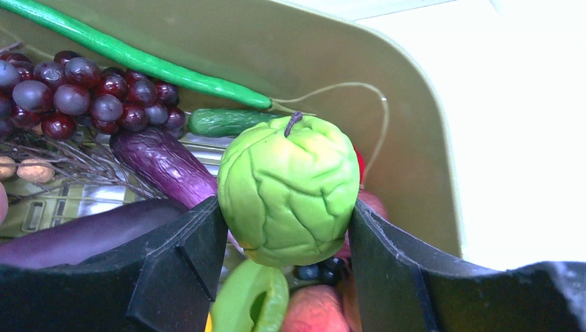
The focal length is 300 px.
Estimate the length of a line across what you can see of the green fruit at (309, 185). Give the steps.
True span ≈ 6.0 cm
Opposite edges: (222, 212), (359, 171)
Span in pixels = √((359 − 222)² + (212 − 171)²) = 143 px
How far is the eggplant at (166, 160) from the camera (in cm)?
24.5
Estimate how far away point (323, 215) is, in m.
0.12
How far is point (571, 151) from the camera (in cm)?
53.7
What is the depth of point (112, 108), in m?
0.21
